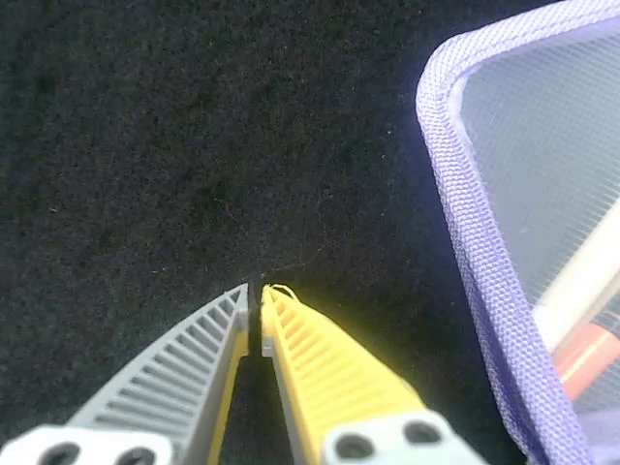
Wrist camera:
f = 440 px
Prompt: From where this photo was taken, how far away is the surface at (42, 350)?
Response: about 12.6cm

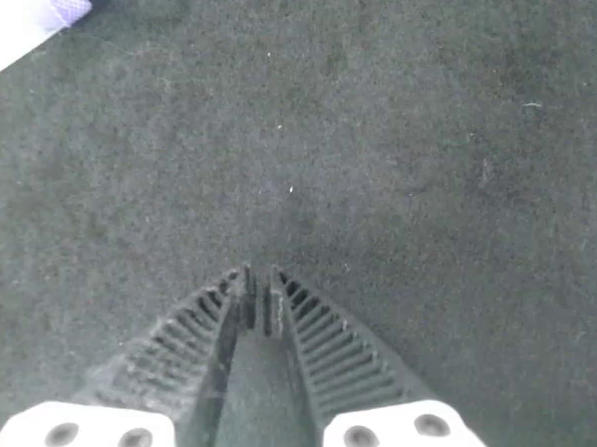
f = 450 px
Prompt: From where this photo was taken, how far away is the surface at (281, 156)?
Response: about 13.7cm

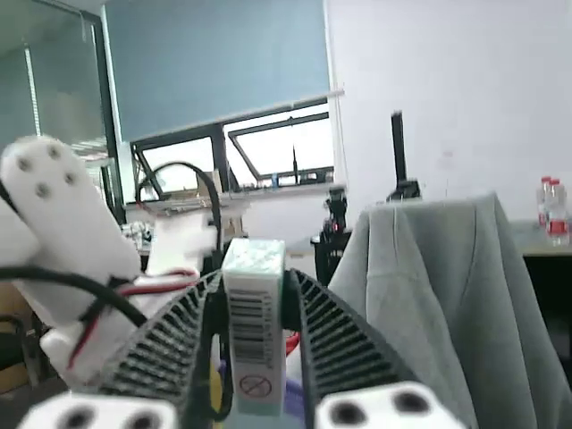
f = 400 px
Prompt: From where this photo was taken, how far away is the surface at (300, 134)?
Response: about 225.8cm

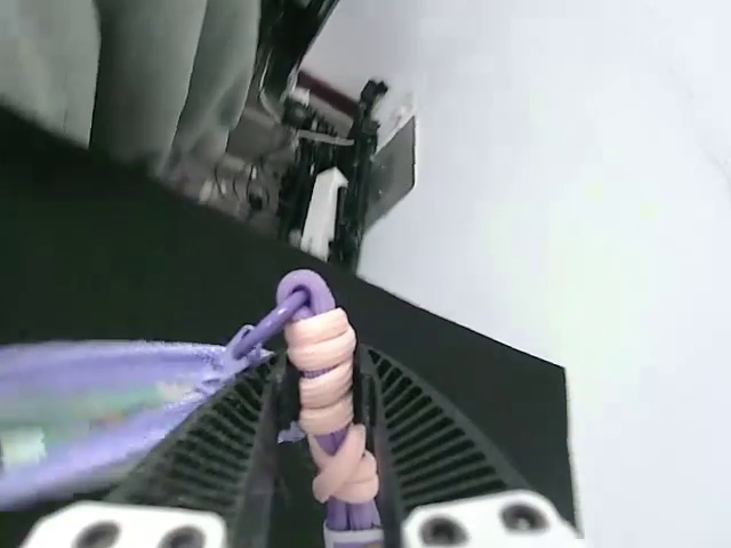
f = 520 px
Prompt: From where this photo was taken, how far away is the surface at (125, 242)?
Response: about 38.7cm

